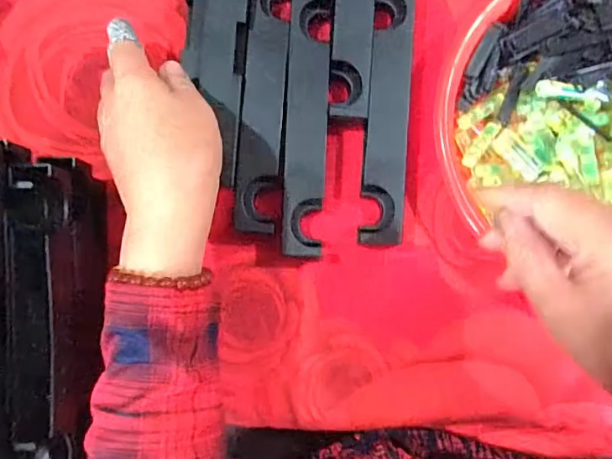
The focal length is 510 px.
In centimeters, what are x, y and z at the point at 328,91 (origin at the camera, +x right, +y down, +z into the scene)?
(1.7, -10.0, 37.3)

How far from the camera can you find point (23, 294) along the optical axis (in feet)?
1.003

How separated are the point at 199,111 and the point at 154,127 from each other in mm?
29

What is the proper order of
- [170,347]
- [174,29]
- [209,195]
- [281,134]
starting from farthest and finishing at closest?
[174,29] → [281,134] → [209,195] → [170,347]

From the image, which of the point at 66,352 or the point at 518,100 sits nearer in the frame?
the point at 66,352

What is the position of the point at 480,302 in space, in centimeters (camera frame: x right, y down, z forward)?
(12.8, 5.3, 37.3)

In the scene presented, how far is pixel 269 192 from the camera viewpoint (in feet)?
1.220

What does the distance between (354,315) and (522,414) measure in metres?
0.144

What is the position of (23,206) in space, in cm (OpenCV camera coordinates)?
(-16.7, -1.4, 30.5)

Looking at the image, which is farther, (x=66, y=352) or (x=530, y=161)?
(x=530, y=161)

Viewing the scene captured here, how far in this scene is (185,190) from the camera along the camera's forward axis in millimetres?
283

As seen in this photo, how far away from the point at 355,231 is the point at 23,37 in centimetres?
30.0

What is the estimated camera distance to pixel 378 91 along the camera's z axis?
37.1 cm

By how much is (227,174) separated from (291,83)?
8.1cm

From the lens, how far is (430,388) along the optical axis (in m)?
0.382

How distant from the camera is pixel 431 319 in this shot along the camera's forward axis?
377 mm

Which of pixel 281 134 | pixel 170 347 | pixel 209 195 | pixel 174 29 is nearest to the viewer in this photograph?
pixel 170 347

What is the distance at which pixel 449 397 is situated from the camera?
382 millimetres

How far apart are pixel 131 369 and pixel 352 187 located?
0.202 metres

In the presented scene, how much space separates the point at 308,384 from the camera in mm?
374

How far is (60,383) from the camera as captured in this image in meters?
0.316

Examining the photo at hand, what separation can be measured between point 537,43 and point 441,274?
0.596 feet

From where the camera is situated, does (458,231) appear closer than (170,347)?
No
